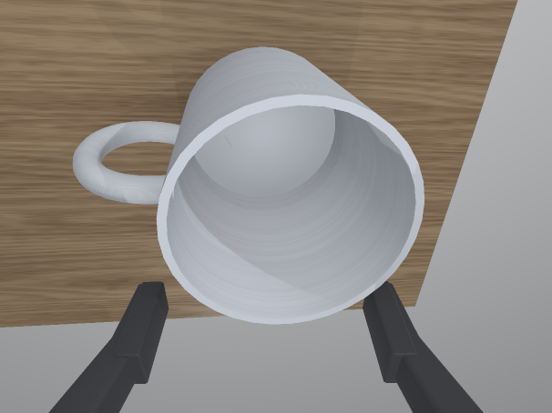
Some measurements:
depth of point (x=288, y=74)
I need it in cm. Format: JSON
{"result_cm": 12.5}
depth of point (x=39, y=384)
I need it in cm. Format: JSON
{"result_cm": 163.3}
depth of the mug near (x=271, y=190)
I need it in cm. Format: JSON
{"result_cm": 22.6}
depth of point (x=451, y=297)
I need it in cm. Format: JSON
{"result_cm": 169.9}
